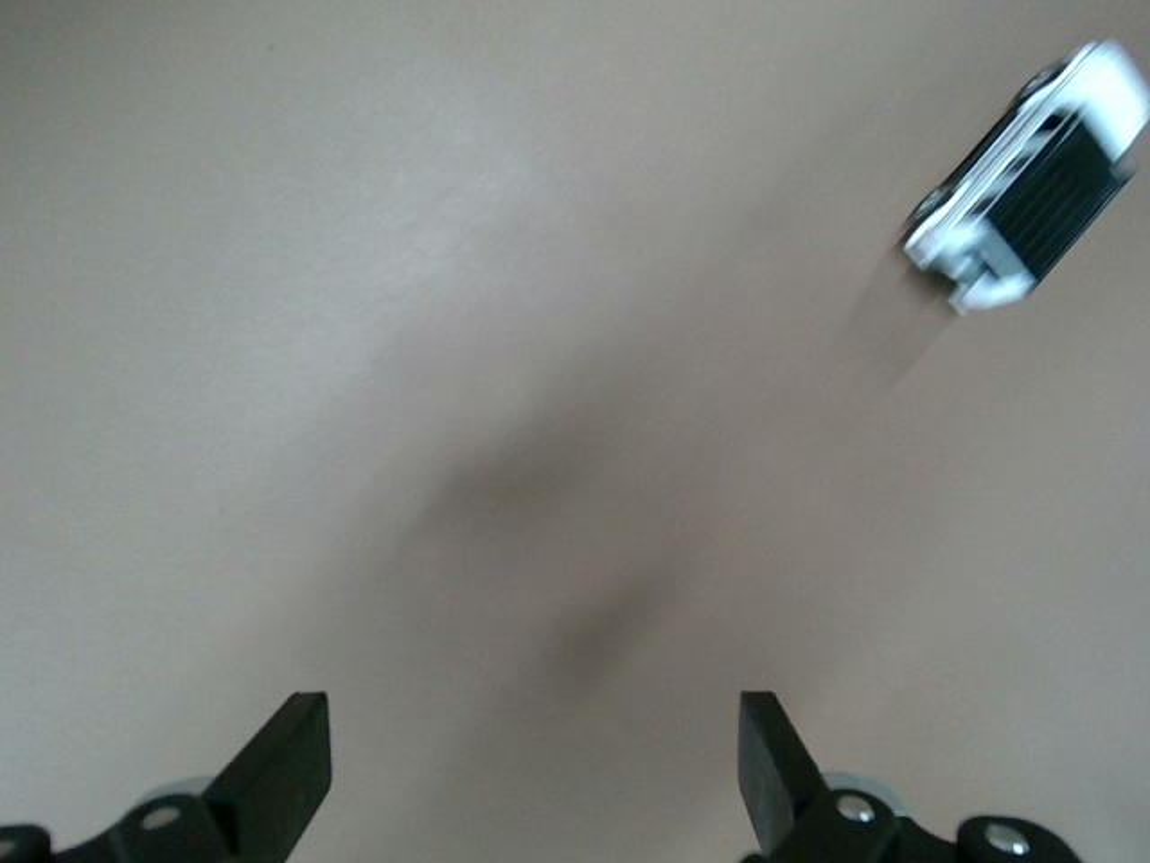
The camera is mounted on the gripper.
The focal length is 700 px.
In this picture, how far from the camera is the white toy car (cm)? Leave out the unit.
32.7

